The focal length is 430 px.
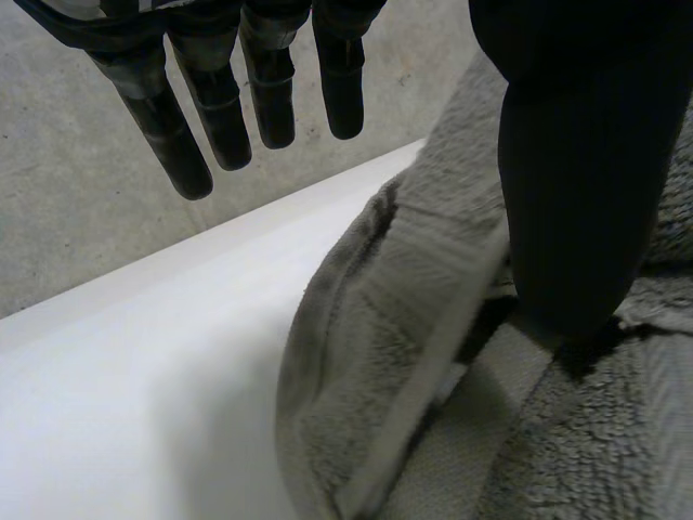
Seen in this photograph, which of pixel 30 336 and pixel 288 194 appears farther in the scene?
pixel 288 194

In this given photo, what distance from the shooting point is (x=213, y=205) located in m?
0.598

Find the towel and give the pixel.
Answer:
(379,359)

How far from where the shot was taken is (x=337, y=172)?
698 millimetres

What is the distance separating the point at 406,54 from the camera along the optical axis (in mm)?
735

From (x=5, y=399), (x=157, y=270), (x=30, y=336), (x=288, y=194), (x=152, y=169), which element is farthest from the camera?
(x=288, y=194)

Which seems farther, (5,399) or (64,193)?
(64,193)

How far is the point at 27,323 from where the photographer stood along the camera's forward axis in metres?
0.427

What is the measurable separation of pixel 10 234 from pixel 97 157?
129 mm

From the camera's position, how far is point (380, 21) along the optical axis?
69.5 cm

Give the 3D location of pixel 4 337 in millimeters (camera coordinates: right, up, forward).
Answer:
(-329, -71, 405)

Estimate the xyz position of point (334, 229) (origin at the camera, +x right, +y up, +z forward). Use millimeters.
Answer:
(-12, 32, 392)

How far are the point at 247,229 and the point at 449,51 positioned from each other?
21.52 inches

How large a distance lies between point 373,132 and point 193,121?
0.298 meters

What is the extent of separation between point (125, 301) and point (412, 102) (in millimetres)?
586

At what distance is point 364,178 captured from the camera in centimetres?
58.7

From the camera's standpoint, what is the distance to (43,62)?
469mm

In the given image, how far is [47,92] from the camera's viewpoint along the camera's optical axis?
0.475 m
